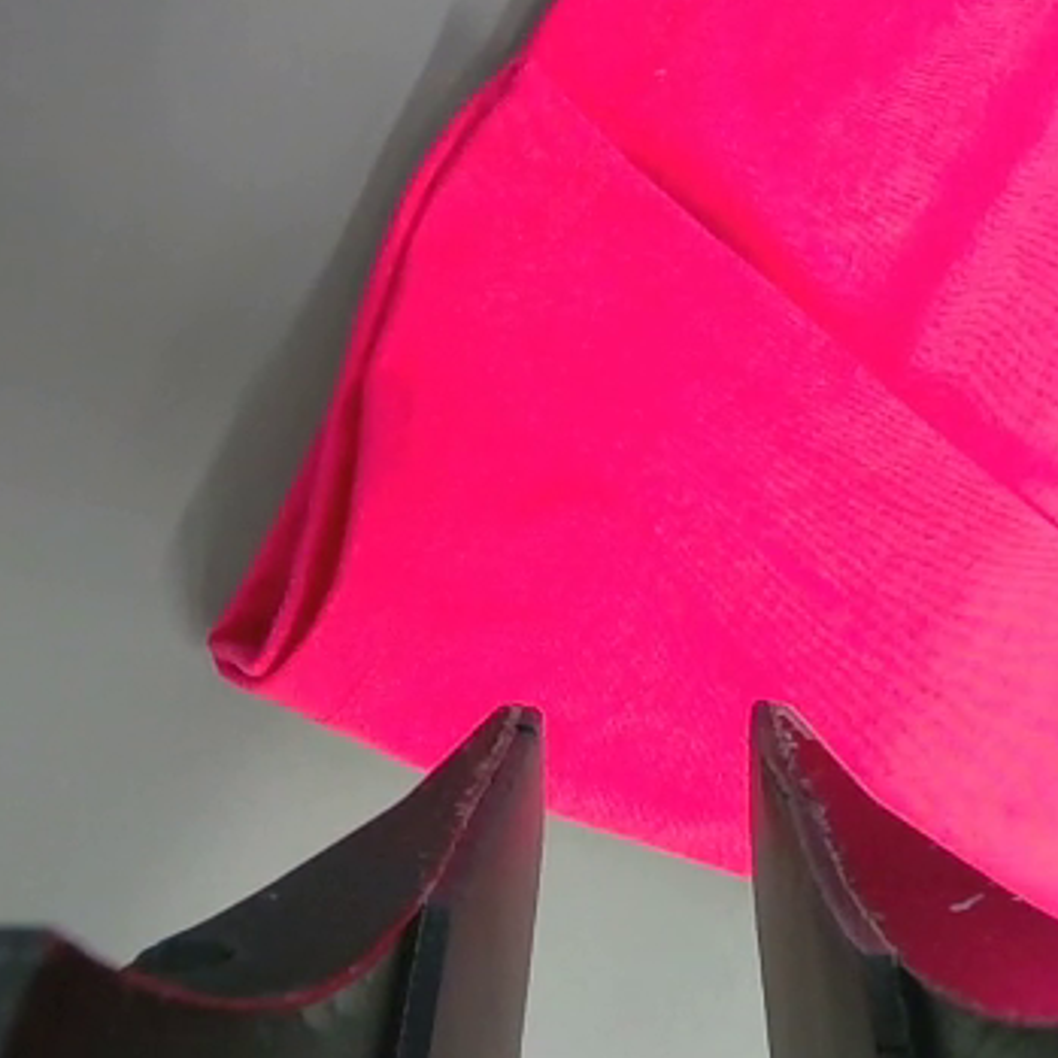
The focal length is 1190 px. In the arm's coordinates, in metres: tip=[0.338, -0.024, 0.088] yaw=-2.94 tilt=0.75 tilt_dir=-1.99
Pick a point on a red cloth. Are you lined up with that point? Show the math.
Red cloth: at (986, 307)
Going straight down, the gripper lands at: (451, 592)
Offset right in the picture ≈ 0.116 m
Offset up in the picture ≈ 0.047 m
Picture right, in the arm's axes = (cos(yaw), sin(yaw)) = (cos(-2.94), sin(-2.94)) = (-0.980, -0.200)
Picture up, in the arm's axes = (-sin(yaw), cos(yaw)) = (0.200, -0.980)
Move = offset right × picture right + offset up × picture up = 0.116 × (-0.980, -0.200) + 0.047 × (0.200, -0.980) = (-0.104, -0.069) m
Goal = tip + move = (0.338, -0.024) + (-0.104, -0.069) = (0.234, -0.093) m
Length of the move = √((-0.104)² + (-0.069)²) = 0.125 m
Lined up (within 0.02 m)? 0.125 ≥ 0.02, so no
